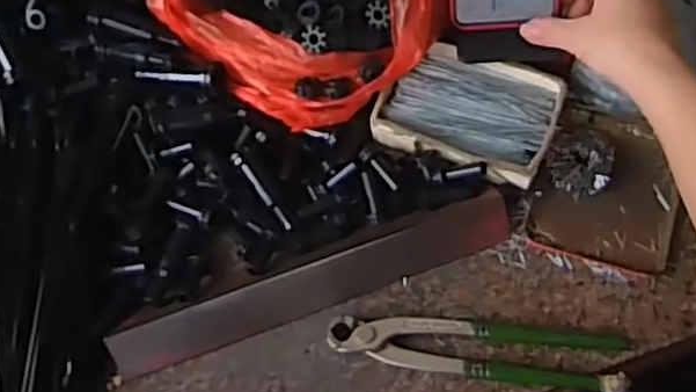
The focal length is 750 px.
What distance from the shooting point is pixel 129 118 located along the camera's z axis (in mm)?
565

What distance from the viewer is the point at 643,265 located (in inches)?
20.09

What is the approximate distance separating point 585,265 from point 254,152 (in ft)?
0.826

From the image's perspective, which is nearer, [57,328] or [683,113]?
[683,113]

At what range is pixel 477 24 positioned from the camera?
532mm

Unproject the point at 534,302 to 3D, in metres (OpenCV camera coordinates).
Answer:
(0.131, 0.075, 0.514)

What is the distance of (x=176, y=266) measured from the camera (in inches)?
21.30

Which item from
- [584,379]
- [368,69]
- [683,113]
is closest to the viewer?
[683,113]

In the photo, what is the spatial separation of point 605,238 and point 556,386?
11.3 cm

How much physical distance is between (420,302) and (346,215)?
0.082 meters

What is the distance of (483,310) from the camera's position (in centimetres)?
51.6

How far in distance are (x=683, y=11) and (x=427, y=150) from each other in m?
0.237

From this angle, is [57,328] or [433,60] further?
[433,60]

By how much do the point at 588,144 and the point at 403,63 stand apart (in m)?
0.150

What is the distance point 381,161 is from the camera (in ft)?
1.762

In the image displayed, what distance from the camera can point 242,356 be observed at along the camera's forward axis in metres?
0.526

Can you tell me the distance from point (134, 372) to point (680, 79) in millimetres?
403

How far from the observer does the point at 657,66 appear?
437mm

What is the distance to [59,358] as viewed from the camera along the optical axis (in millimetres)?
512

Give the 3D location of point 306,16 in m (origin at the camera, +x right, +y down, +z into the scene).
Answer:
(-0.029, -0.127, 0.540)

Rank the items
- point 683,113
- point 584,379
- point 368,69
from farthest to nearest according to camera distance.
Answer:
point 368,69 > point 584,379 > point 683,113

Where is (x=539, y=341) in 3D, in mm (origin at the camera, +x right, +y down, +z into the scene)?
(131, 100, 501)

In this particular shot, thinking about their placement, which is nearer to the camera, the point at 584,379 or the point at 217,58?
the point at 584,379
